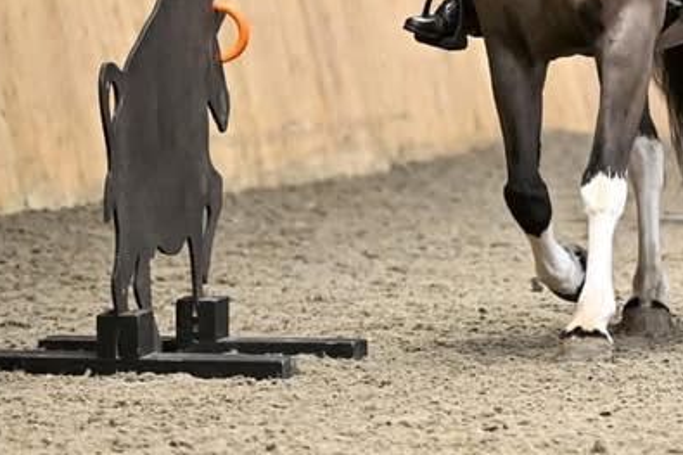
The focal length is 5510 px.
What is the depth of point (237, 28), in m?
13.219
